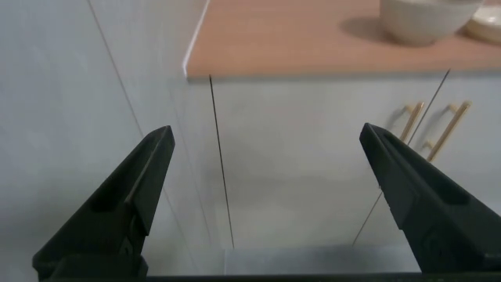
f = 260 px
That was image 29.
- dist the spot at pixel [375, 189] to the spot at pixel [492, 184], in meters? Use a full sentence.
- The real-world distance between the spot at pixel [375, 189] and the spot at pixel [492, 184] is approximately 0.268 metres.
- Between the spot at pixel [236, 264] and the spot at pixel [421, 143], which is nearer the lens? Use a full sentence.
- For the spot at pixel [421, 143] versus the spot at pixel [236, 264], closer to the camera is the spot at pixel [421, 143].
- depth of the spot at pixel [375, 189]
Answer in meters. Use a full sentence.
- Relative to the camera, the spot at pixel [375, 189] sits at a depth of 0.570 metres.
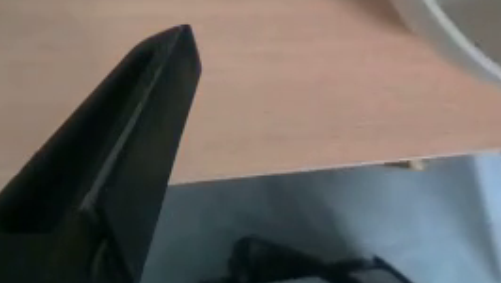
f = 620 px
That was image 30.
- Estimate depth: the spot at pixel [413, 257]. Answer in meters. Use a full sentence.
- The distance between the lens and the spot at pixel [413, 257] is 1.013 metres.
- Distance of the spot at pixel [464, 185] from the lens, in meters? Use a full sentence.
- In camera coordinates, the spot at pixel [464, 185] has a depth of 1.015 metres.
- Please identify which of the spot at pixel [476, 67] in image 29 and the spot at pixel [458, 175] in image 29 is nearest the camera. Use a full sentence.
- Comparing how far the spot at pixel [476, 67] in image 29 and the spot at pixel [458, 175] in image 29 are from the camera, the nearer is the spot at pixel [476, 67] in image 29.
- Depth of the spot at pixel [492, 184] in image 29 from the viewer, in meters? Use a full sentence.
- The spot at pixel [492, 184] in image 29 appears at a camera distance of 0.572 metres.
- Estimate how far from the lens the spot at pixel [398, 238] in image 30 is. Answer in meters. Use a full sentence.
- The estimated depth of the spot at pixel [398, 238] in image 30 from the camera is 1.003 metres.
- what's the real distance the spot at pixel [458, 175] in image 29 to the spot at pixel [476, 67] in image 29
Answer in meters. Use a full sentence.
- The distance separating the spot at pixel [458, 175] in image 29 and the spot at pixel [476, 67] in image 29 is roughly 0.284 metres.
